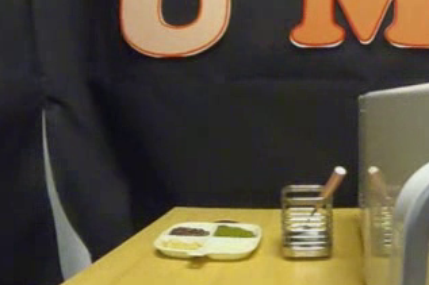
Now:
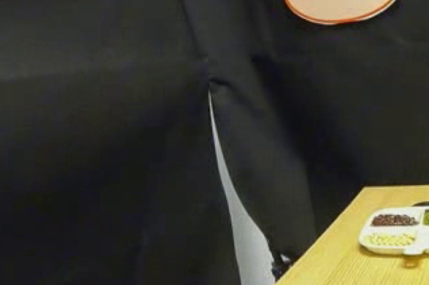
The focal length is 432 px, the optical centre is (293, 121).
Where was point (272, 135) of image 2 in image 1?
[95, 153]
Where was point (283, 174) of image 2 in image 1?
[105, 190]
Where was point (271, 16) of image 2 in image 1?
[108, 44]
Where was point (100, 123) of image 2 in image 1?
out of view
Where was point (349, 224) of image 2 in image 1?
[151, 233]
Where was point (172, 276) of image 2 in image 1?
[0, 271]
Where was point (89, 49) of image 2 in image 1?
out of view
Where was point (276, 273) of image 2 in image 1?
out of view
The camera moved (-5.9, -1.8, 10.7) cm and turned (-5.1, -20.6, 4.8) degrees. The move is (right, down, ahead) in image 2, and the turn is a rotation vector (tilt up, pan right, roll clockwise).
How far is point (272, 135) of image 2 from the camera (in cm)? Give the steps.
Match in image 1: (95, 153)
Lens distortion: too large to triangulate
Depth by eye ≈ 104.3 cm
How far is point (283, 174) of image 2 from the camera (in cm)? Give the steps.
Match in image 1: (105, 190)
Lens distortion: too large to triangulate
Depth by eye ≈ 106.6 cm
